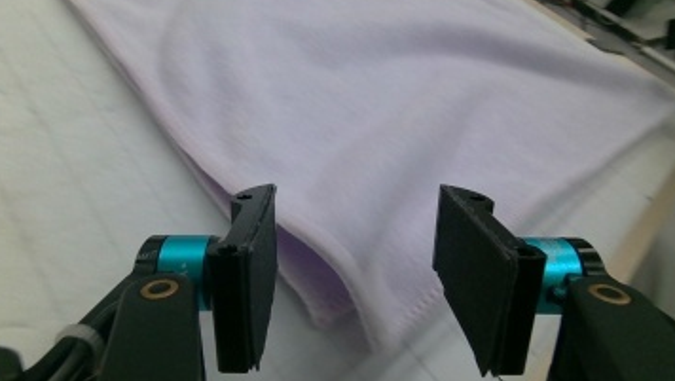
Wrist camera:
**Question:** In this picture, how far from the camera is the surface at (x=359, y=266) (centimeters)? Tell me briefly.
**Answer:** From the lens, the surface at (x=359, y=266) is about 13.3 cm away.

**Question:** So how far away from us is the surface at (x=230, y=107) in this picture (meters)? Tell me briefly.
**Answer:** Looking through the camera, the surface at (x=230, y=107) is about 0.179 m away.

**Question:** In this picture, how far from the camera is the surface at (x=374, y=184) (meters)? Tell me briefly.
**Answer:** From the lens, the surface at (x=374, y=184) is about 0.173 m away.

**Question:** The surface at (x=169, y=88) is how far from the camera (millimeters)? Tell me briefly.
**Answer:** Measured from the camera, the surface at (x=169, y=88) is 176 mm away.

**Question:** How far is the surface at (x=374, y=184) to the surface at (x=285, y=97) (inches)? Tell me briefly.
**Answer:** Taking depth into account, the surface at (x=374, y=184) and the surface at (x=285, y=97) are 2.5 in apart.

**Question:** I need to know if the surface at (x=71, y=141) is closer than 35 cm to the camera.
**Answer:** yes

